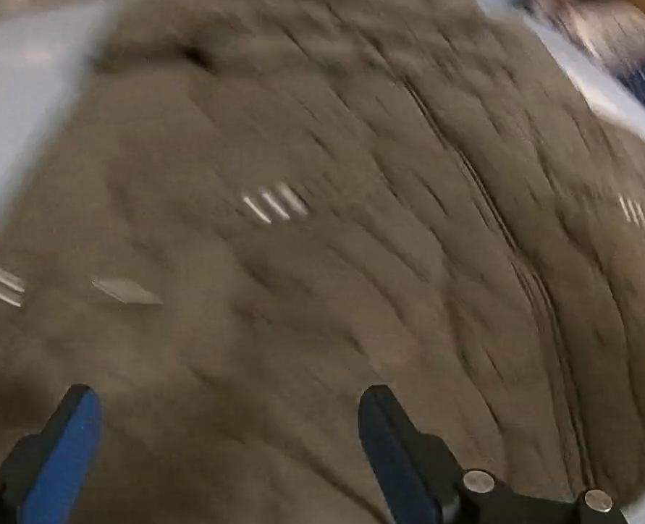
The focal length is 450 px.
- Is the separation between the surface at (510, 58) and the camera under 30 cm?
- No.
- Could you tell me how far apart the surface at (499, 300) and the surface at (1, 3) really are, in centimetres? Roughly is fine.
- 82 cm or so.
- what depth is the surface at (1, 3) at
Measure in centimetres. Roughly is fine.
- That's 51 cm.
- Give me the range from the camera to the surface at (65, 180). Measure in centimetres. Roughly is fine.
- About 19 cm from the camera.
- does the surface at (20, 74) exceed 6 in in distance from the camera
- Yes.
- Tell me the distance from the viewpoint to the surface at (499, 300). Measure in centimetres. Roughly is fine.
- Its depth is about 17 cm.
